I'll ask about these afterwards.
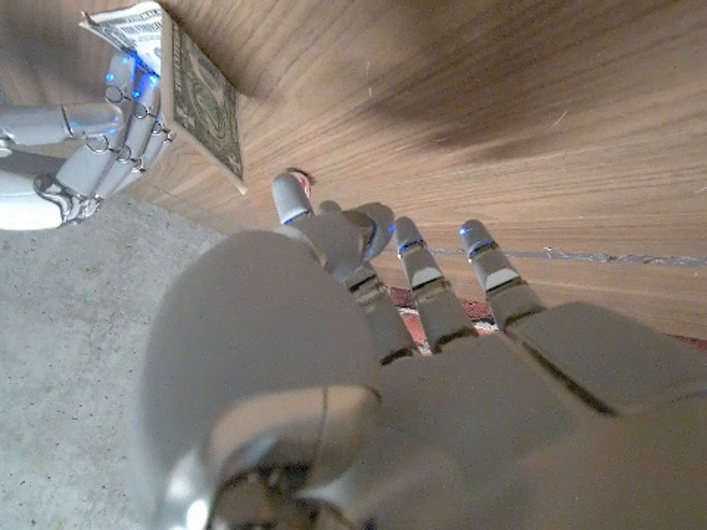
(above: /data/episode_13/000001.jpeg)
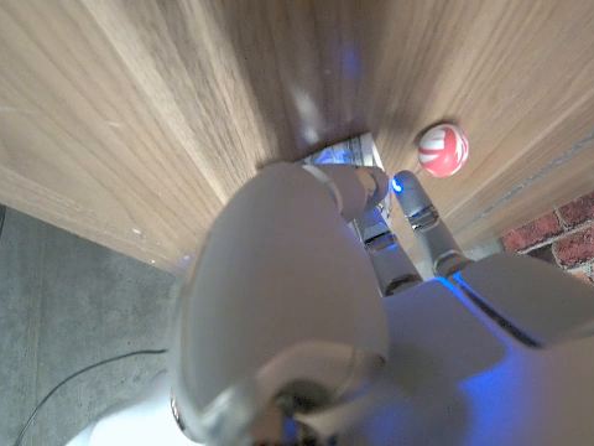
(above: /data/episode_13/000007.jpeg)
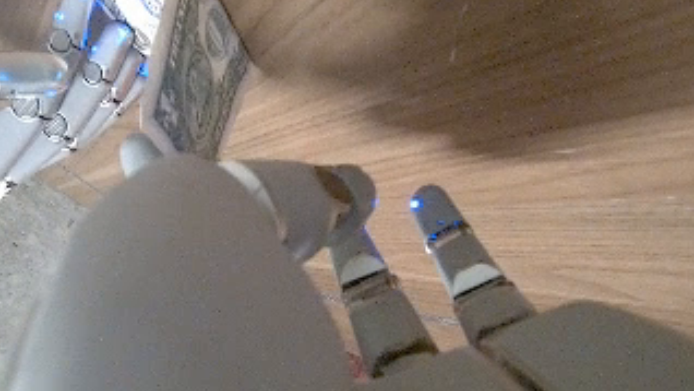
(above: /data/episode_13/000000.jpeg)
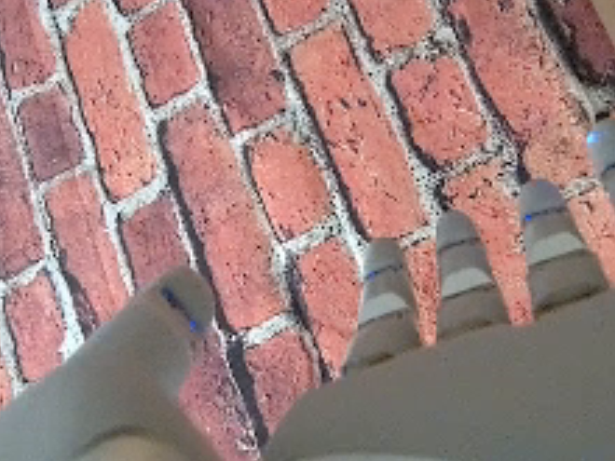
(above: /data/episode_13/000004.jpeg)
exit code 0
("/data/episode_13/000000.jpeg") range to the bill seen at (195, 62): 17.7 cm
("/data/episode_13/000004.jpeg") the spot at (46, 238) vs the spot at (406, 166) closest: the spot at (406, 166)
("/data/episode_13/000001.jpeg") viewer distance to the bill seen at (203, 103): 19.3 cm
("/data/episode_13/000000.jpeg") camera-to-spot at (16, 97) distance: 22.5 cm
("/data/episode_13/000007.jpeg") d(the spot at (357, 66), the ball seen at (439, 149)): 8.6 cm
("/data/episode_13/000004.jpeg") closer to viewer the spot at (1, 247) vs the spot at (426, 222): the spot at (426, 222)
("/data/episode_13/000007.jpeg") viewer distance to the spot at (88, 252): 90.6 cm
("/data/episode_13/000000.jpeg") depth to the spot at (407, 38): 17.8 cm
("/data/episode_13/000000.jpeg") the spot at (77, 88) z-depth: 24.1 cm
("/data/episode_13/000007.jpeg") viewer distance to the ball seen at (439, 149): 18.0 cm
